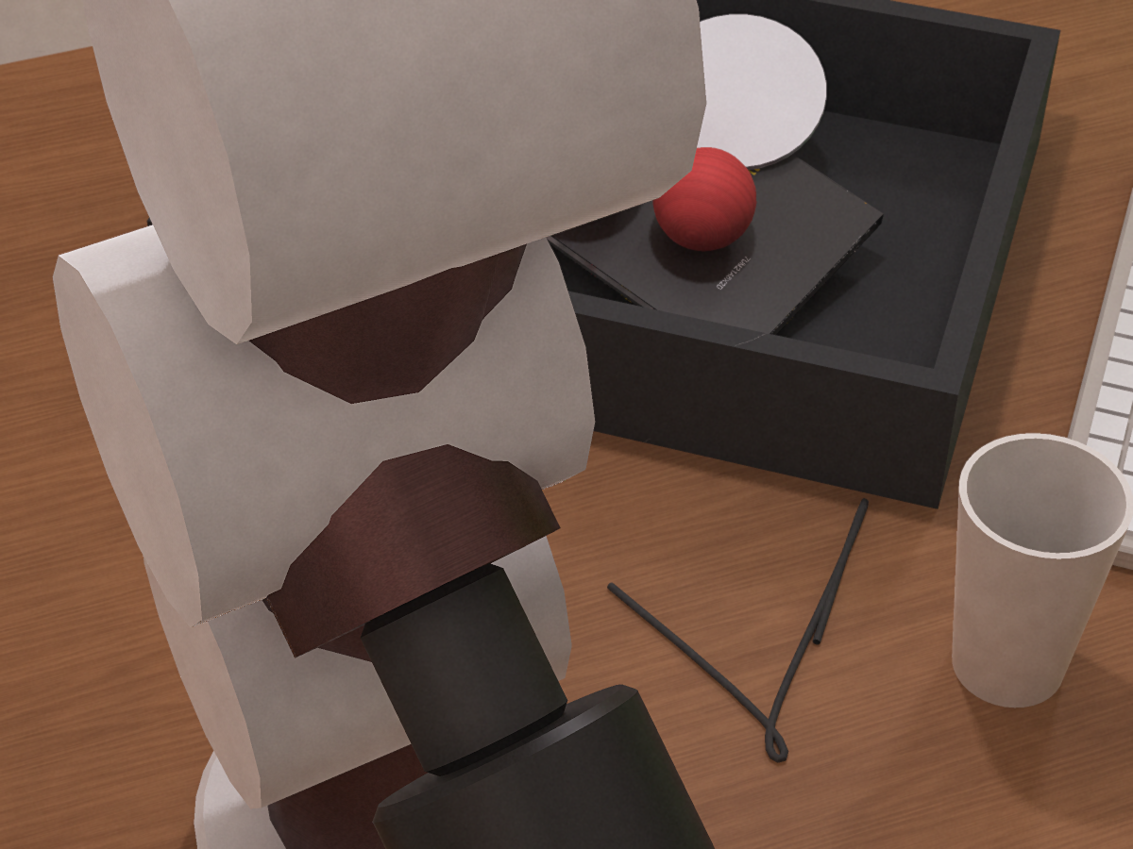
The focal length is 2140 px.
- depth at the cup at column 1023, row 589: 86.2 centimetres
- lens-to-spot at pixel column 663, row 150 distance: 52.4 centimetres
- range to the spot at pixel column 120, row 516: 100.8 centimetres
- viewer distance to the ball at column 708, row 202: 105.5 centimetres
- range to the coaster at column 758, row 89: 113.4 centimetres
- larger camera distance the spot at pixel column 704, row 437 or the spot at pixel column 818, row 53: the spot at pixel column 818, row 53
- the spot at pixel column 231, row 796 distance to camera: 85.2 centimetres
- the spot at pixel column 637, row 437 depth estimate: 104.1 centimetres
